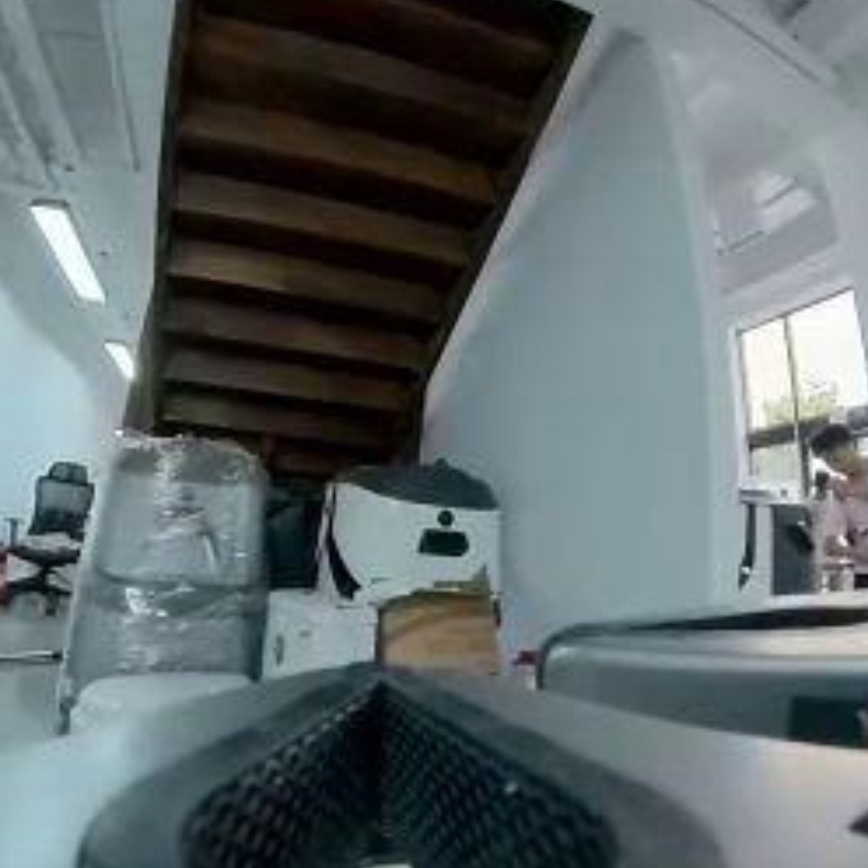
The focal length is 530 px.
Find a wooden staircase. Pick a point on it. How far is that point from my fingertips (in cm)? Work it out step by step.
Where the fingertips would meet: pixel (410, 644), depth ~ 11.0 cm
Wooden staircase: pixel (327, 162), depth ~ 176.7 cm
Ahead = object depth - fingertip depth = 176.7 - 11.0 = 165.7 cm
Right of the fingertips ~ -17.4 cm
Down from the fingertips ~ -90.2 cm
Distance = sqrt(ahead**2 + right**2 + down**2) = sqrt(165.7**2 + (-17.4)**2 + (-90.2)**2) = 189.5 cm
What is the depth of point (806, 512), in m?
1.429
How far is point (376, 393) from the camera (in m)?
2.588
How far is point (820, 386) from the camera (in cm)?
601.7
